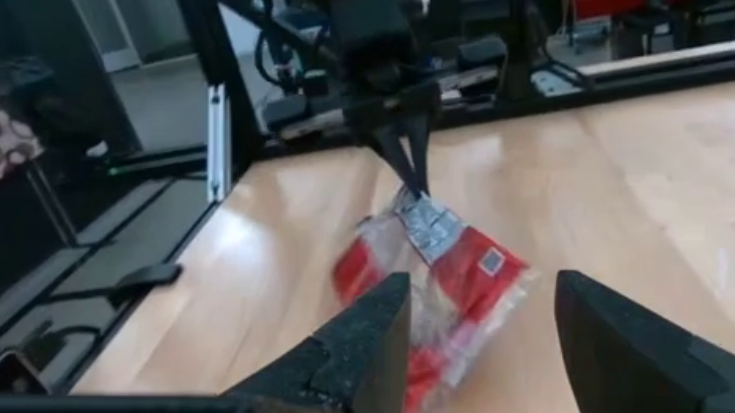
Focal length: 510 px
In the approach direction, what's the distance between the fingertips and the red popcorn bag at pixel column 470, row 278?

Roughly 13.3 cm

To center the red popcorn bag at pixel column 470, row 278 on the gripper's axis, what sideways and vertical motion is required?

Right: 0.8 cm / down: 7.1 cm

